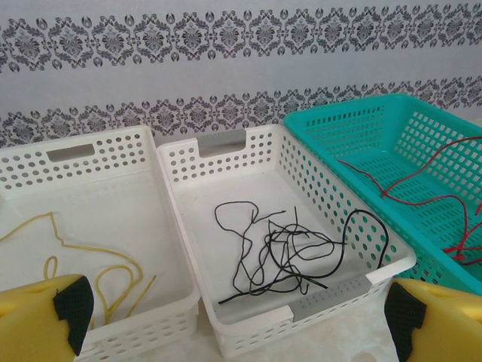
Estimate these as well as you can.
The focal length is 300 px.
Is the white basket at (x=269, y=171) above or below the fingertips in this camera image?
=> above
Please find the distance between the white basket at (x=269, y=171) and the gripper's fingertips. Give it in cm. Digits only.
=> 43.0
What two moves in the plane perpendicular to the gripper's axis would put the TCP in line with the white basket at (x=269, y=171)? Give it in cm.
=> 5.5 right / 13.6 down
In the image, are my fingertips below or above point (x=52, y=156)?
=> below
